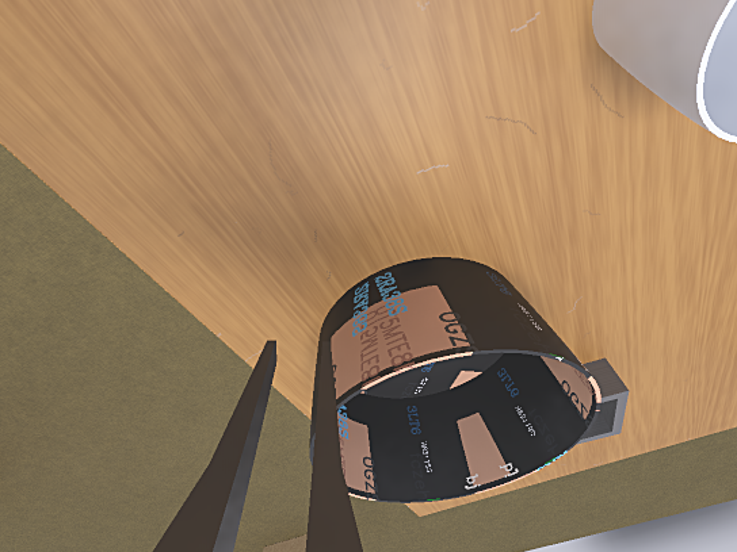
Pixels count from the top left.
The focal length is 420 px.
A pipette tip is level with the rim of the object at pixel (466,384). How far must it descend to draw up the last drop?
around 60 millimetres

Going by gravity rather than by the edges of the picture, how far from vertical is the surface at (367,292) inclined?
around 8 degrees

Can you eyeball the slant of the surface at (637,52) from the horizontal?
around 83 degrees

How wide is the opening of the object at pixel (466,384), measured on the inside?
around 123 millimetres

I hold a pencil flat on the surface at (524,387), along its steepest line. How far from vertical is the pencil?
around 7 degrees

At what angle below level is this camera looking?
around 49 degrees

